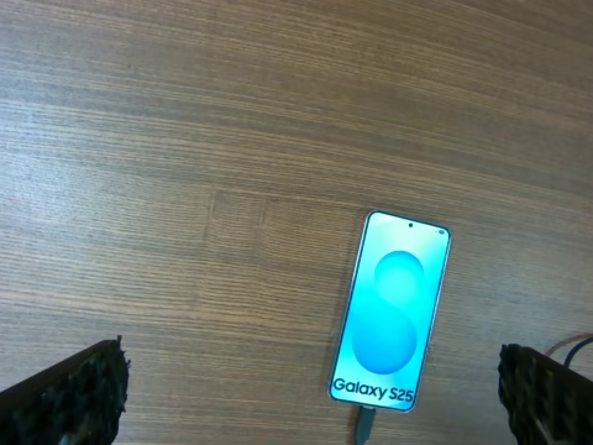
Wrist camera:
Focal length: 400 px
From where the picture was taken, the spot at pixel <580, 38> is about 34.0 centimeters away.
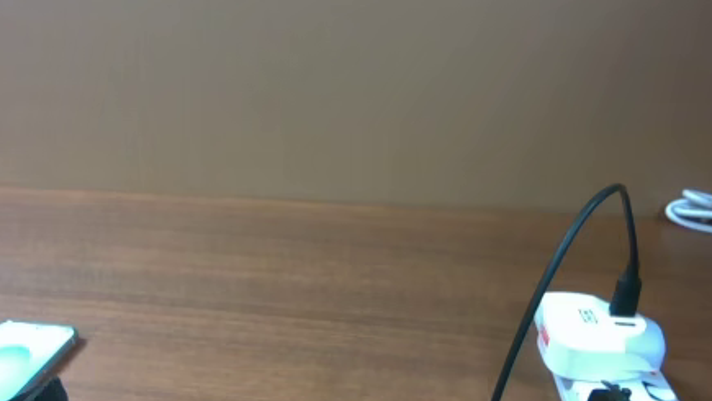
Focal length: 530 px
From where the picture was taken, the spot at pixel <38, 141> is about 64.4 centimeters away.
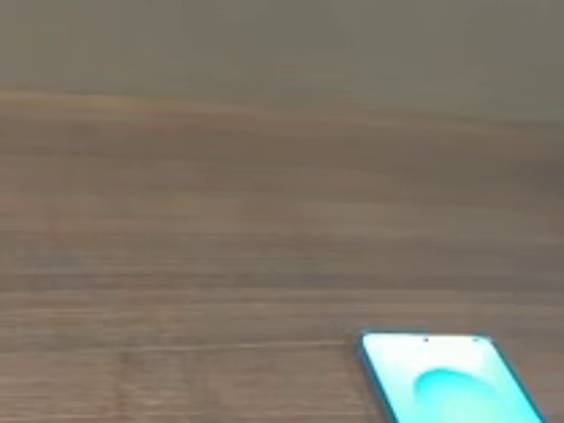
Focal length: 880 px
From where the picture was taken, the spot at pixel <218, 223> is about 50.5 centimeters away.
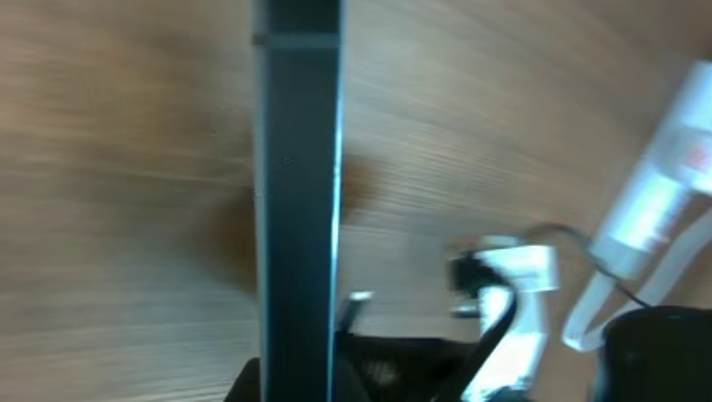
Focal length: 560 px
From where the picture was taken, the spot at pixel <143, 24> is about 19.8 centimeters away.
